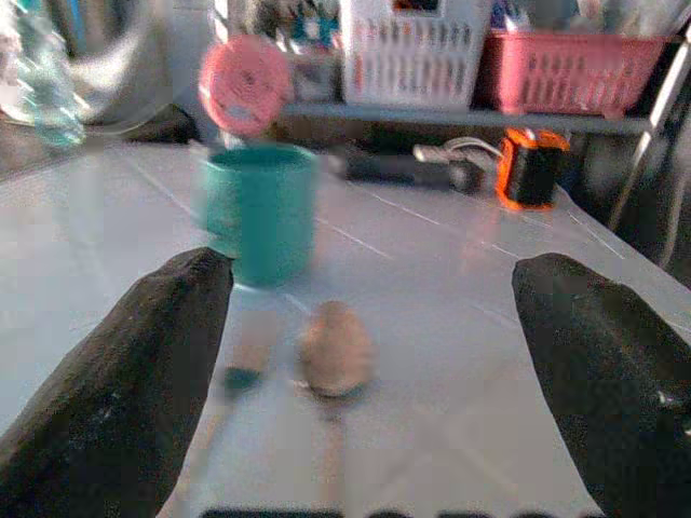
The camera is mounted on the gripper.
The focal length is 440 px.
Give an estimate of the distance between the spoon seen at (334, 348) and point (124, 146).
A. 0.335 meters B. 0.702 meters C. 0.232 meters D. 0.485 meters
B

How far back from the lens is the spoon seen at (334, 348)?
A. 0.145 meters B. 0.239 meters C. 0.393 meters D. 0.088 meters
B

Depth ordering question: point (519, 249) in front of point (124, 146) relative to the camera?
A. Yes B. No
A

